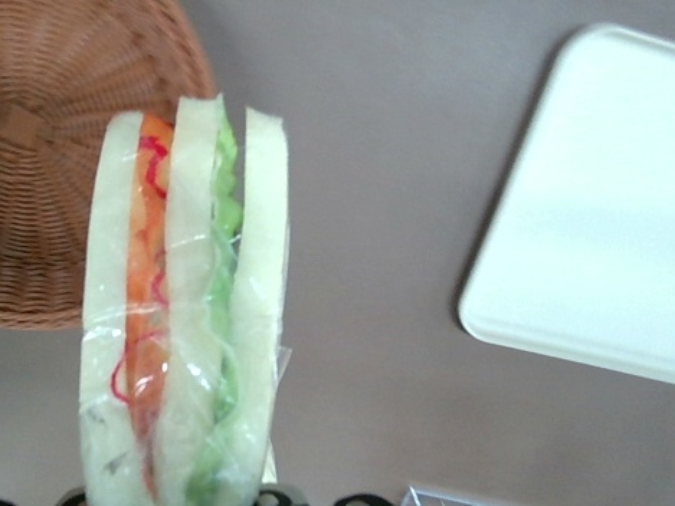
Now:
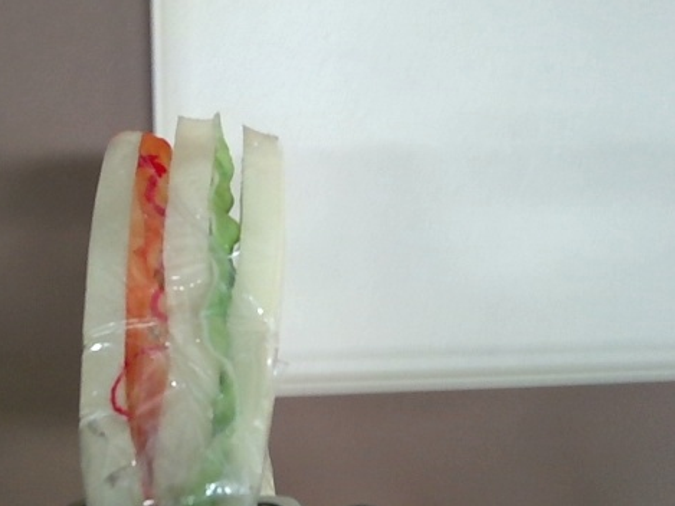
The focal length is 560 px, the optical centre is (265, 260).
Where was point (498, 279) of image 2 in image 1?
[667, 310]
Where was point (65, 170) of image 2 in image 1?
[446, 183]
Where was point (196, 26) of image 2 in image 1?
[556, 121]
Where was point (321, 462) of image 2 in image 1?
[516, 396]
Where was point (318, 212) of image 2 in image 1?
[579, 243]
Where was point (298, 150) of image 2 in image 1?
[582, 204]
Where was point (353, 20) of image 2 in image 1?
[644, 137]
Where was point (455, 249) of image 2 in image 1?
[649, 285]
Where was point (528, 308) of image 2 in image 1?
out of view
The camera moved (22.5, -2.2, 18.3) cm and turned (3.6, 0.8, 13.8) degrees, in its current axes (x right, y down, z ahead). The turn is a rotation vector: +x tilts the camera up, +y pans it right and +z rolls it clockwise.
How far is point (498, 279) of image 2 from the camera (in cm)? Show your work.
In image 1: (667, 310)
Lens distortion: small
Without the rotation = (667, 310) rotated by (-3.6, -0.8, -13.8) degrees = (661, 249)
Shift in x = 661 - 498 = 163 px
Pixels from centre = 661 - 265 = 396 px
Depth = (focal length * move right - pixels from centre * move ahead) / shift = (560 * 22.5 - 396 * 18.3) / 163 = (12600 - 7246.8) / 163 = 5353.2 / 163 = 32.8 cm
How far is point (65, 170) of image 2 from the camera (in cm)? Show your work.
In image 1: (446, 183)
Lens distortion: small
Without the rotation = (446, 183) rotated by (-3.6, -0.8, -13.8) degrees = (417, 179)
Shift in x = 417 - 65 = 352 px
Pixels from centre = 417 - 265 = 152 px
Depth = (focal length * move right - pixels from centre * move ahead) / shift = (560 * 22.5 - 152 * 18.3) / 352 = (12600 - 2781.6) / 352 = 9818.4 / 352 = 27.9 cm
